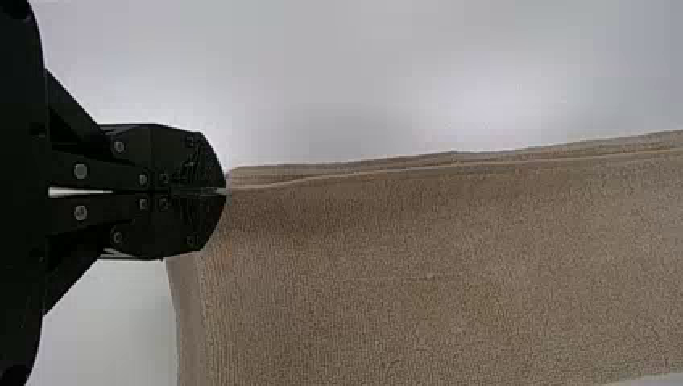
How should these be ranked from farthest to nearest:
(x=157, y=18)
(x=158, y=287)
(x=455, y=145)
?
(x=157, y=18) → (x=455, y=145) → (x=158, y=287)

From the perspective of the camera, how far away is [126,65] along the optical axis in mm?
328

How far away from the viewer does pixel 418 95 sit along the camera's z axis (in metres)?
0.32

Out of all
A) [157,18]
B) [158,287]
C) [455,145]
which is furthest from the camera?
[157,18]

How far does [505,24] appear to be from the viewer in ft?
1.22

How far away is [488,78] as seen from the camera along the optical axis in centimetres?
33.6

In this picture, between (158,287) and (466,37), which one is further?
(466,37)

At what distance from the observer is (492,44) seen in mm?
358

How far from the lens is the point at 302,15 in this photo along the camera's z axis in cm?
36.7

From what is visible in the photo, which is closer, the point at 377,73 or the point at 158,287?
the point at 158,287

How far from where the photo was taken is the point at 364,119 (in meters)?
0.31

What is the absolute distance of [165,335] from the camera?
223 millimetres

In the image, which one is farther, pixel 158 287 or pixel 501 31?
pixel 501 31

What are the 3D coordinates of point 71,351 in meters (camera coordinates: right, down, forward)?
(-0.172, 0.102, 0.219)

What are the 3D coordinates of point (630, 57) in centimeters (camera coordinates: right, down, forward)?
(29.9, -14.0, 35.7)

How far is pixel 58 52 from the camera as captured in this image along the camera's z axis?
0.33m

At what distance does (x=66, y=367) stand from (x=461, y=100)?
359 mm

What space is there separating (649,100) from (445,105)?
201mm

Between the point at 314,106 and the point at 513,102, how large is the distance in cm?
18.4

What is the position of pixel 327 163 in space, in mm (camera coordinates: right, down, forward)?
(-11, -23, 286)

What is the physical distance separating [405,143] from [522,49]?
180mm

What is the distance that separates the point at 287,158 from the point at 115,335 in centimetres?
17.1

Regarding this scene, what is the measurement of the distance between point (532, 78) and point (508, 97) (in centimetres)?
3.9
